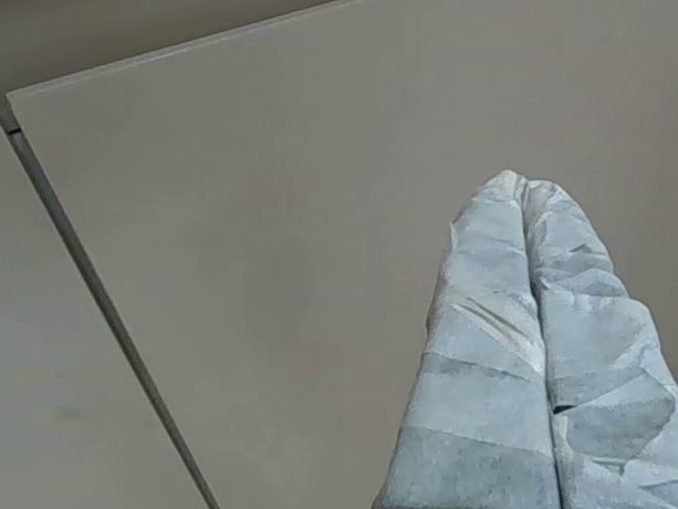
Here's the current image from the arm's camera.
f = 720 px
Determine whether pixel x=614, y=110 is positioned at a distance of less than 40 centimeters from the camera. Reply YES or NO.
YES

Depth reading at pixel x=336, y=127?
Around 25.3 centimeters

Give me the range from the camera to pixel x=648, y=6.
Around 29.5 centimeters

